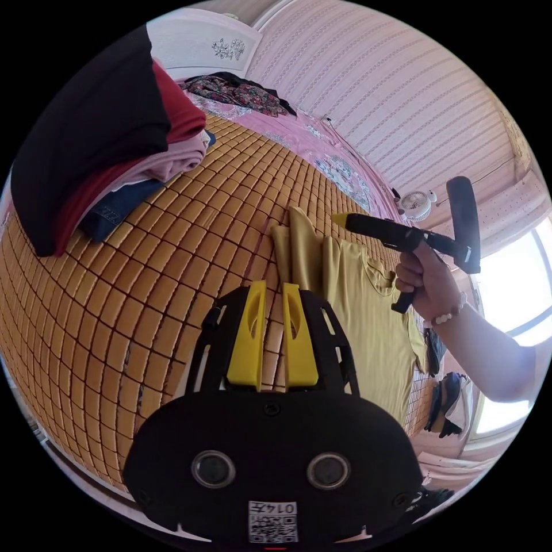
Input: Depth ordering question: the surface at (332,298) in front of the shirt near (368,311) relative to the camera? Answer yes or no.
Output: Yes.
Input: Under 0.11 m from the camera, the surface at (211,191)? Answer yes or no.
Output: No.
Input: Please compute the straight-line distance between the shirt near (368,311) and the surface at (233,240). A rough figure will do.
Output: 0.29 m.
